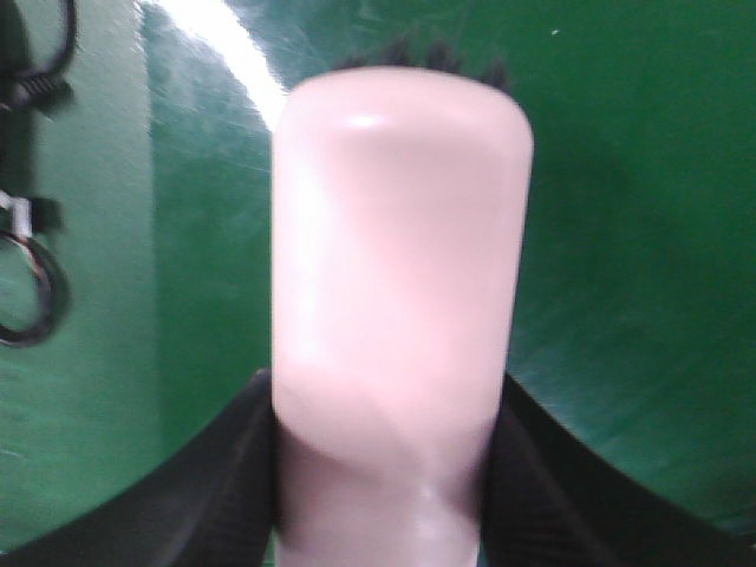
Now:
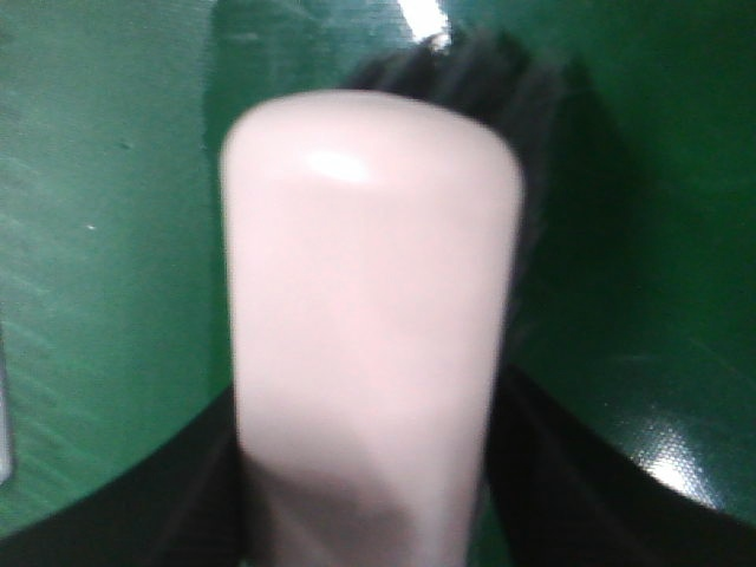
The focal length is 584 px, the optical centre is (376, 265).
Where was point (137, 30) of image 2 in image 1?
out of view
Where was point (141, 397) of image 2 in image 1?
[93, 263]
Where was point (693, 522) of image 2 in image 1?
on the gripper
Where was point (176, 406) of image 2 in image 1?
[124, 263]
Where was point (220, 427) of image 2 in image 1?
on the gripper
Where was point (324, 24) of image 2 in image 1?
out of view
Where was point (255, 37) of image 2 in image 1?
out of view
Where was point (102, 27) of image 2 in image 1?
out of view
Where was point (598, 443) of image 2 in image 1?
on the gripper
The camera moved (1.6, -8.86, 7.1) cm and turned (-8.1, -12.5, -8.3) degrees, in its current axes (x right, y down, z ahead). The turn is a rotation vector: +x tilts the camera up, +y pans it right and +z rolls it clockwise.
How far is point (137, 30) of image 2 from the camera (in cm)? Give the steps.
Match in image 1: out of view, so can't triangulate
Depth ≈ 13.4 cm
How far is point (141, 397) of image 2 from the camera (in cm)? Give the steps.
Match in image 1: (93, 263)
Lens distortion: small
Without the rotation = (93, 263) rotated by (8.1, 12.5, 8.3) degrees = (243, 153)
Disparity in y = 153 − 397 = -244 px
Pixels from centre = 153 − 265 = -112 px
Depth = (focal length × move down − pixels from centre × move ahead) / disparity = (584 × (-8.86) − (-112) × 7.1) / (-244) = (-5174.24 − (-795.2)) / (-244) = -4379.04 / (-244) = 17.9 cm
